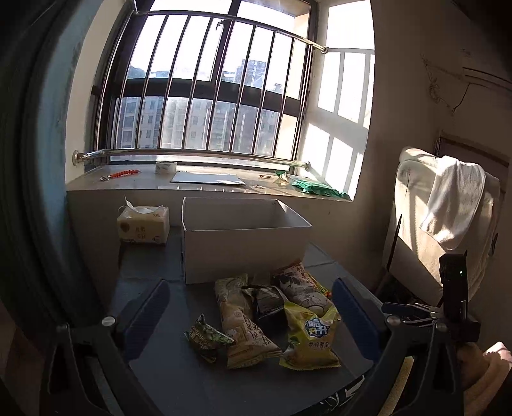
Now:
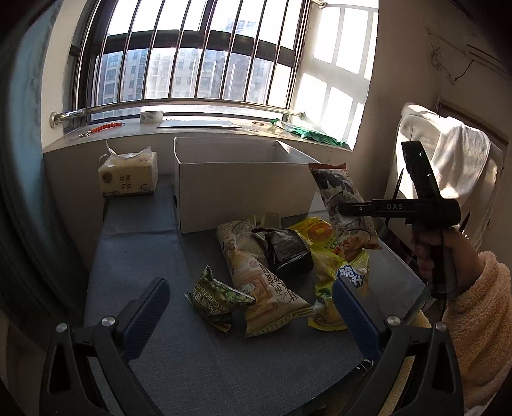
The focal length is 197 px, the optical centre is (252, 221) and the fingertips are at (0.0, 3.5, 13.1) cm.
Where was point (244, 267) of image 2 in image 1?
[231, 316]
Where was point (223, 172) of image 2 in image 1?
[221, 238]
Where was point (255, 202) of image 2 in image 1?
[251, 259]
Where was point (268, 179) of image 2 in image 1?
[263, 242]
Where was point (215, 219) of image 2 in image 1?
[215, 273]
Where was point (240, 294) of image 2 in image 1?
[224, 336]
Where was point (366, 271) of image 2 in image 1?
[332, 322]
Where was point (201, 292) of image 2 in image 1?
[195, 332]
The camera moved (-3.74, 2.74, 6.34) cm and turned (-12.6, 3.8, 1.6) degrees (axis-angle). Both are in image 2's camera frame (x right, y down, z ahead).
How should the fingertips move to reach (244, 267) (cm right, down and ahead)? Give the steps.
Match in image 1: (231, 316)
Lens distortion: too large to triangulate
Depth by eye ~ 22.1 cm
Right of the camera = (x - centre x) * depth / focal length = (244 - 252) * 22.1 / 197 = -0.9 cm
Down from the camera = (y - centre y) * depth / focal length = (267 - 221) * 22.1 / 197 = 5.2 cm
From the fingertips = (right, down, depth) - fingertips = (-0.9, 5.2, 22.1) - (0.0, 3.5, 13.1) = (-0.9, 1.7, 9.0) cm
Would closing now pinch that exact spot? no
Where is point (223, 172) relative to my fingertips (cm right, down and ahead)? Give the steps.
Match in image 1: (221, 238)
Lens distortion: too large to triangulate
Depth by eye ~ 28.6 cm
Right of the camera ~ -4.3 cm
Down from the camera ~ -7.4 cm
From the fingertips = (right, down, depth) - fingertips = (-4.3, -7.4, 28.6) - (0.0, 3.5, 13.1) = (-4.3, -10.9, 15.5) cm
Would closing now pinch that exact spot? no
